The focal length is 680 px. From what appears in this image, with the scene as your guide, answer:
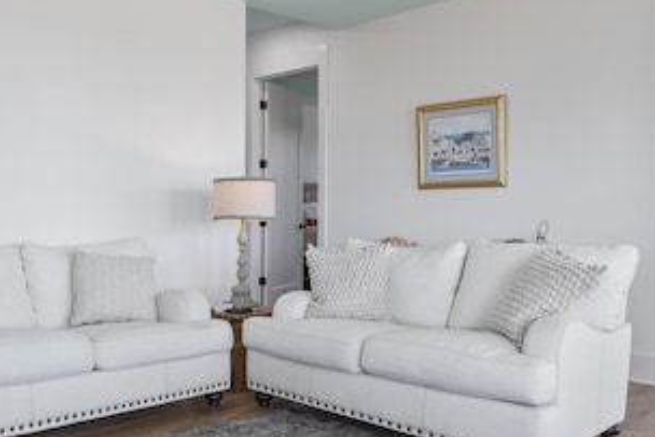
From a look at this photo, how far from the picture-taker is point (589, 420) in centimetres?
302

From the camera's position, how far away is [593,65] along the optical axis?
4.66m

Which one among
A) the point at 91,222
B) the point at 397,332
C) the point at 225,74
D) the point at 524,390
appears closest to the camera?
the point at 524,390

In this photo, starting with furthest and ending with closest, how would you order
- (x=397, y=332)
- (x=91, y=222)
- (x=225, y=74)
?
(x=225, y=74), (x=91, y=222), (x=397, y=332)

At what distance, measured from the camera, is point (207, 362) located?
3555mm

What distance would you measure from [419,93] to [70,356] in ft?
11.6

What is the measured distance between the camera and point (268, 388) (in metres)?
3.61

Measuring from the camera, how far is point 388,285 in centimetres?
371

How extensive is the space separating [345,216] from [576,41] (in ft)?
7.48

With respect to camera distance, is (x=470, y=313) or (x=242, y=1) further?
(x=242, y=1)

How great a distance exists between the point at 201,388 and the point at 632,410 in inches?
89.9

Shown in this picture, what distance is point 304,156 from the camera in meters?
7.36

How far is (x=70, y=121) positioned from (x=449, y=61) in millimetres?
2886

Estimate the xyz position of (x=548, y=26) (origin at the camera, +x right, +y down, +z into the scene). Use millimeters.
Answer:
(1495, -1324, 4819)

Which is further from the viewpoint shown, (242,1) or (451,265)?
(242,1)

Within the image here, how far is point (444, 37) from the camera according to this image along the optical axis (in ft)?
17.5

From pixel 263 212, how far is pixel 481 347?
181 cm

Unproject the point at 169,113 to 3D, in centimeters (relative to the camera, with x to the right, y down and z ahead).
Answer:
(-112, -74, 466)

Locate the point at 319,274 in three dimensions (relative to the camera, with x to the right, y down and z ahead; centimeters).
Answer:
(-6, 31, 380)

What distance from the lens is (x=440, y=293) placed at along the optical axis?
3549 mm

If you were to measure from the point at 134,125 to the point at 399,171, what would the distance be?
223 cm

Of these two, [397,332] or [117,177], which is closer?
[397,332]

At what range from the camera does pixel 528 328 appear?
293 centimetres
